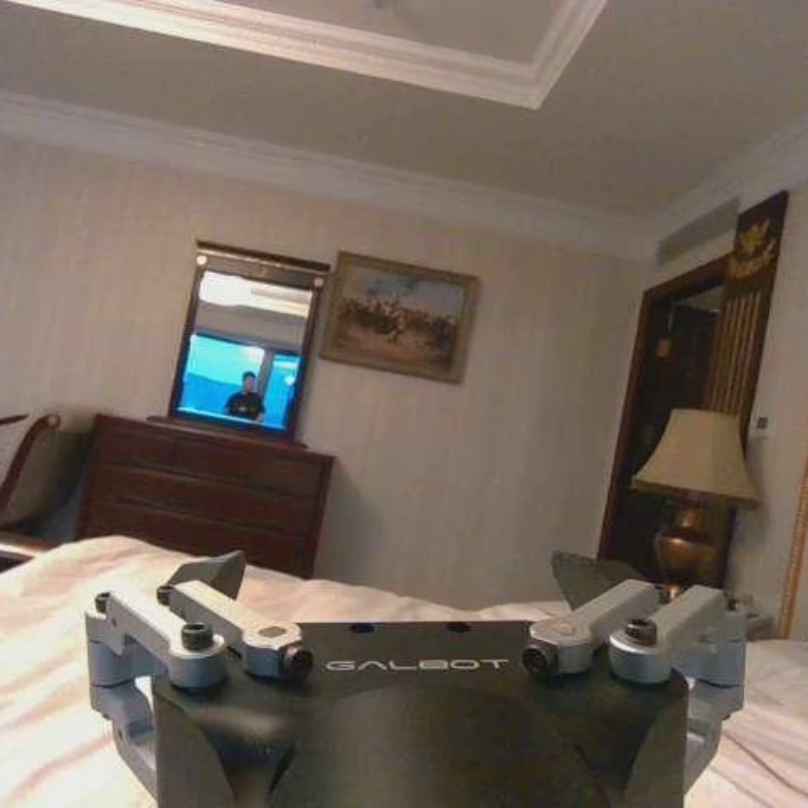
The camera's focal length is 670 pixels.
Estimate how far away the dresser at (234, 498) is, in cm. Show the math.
True size ≈ 110.7 cm
Edges: (87, 473), (322, 514)
Size in pixels = √((322 - 87)² + (514 - 473)²) = 239 px
Distance from the camera = focal length · true size / size in pixels = 670 · 110.7 / 239 = 310.3 cm
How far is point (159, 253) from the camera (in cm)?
359.5
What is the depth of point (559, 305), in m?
3.717
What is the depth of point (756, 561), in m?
2.355
